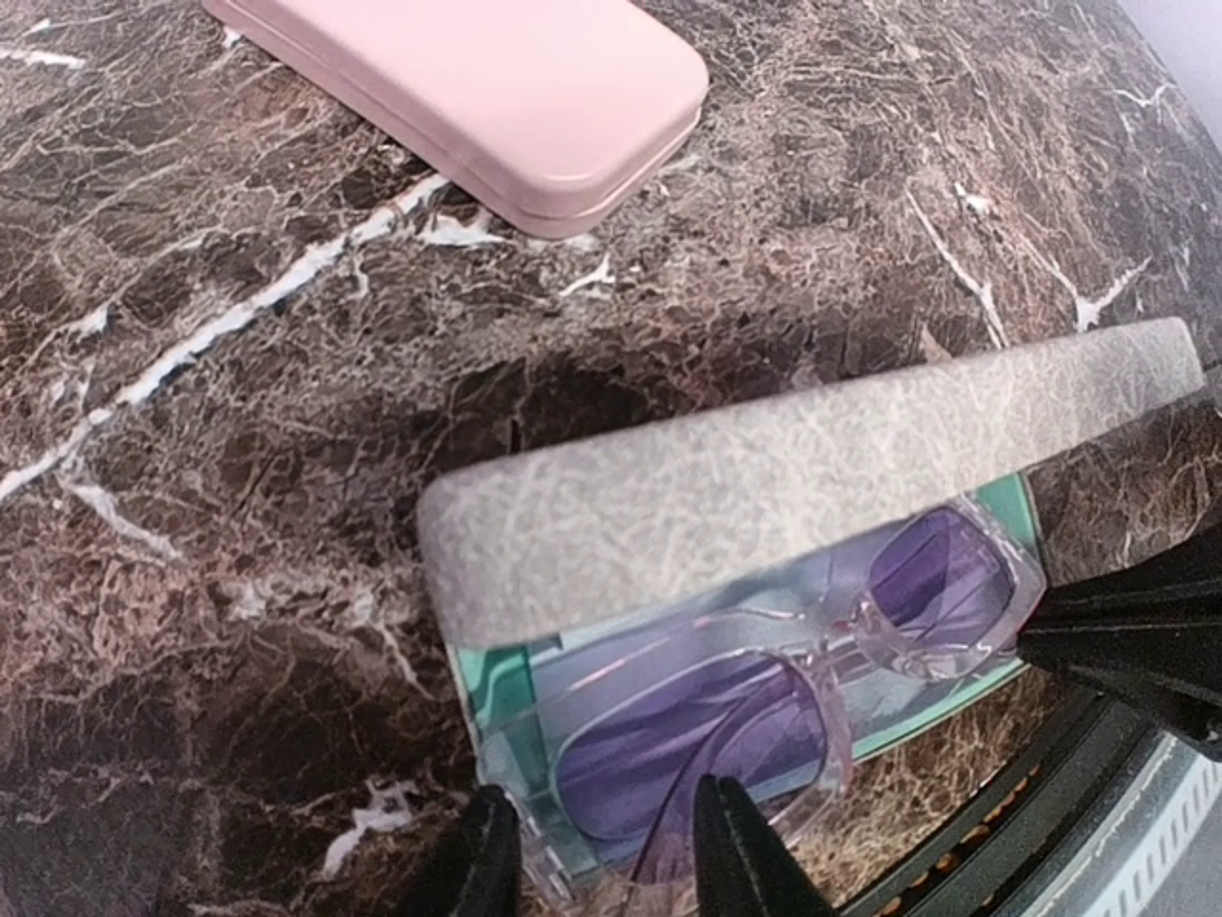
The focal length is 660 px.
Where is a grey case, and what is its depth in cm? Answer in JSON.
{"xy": [545, 543], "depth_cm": 5.9}
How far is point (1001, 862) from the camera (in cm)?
15.3
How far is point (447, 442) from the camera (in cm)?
14.3
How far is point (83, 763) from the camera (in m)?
0.107
